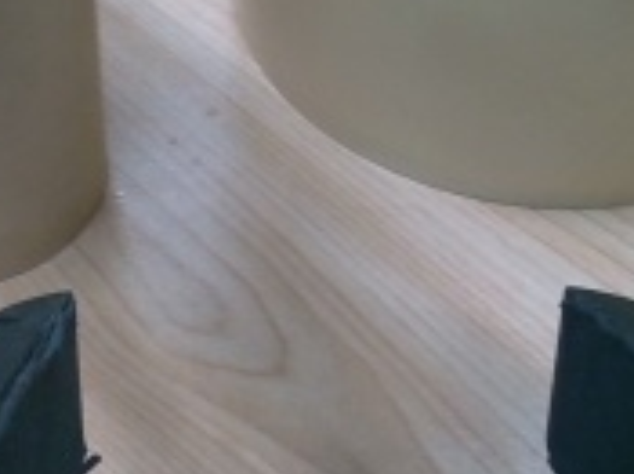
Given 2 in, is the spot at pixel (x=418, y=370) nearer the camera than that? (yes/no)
no
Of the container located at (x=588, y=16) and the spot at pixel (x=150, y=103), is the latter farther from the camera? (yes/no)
yes
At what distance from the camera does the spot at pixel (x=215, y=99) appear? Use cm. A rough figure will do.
around 18 cm
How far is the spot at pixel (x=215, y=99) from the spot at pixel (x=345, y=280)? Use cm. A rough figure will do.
around 5 cm
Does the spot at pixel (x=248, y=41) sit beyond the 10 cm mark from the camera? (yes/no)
yes
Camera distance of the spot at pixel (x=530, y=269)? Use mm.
around 156 mm
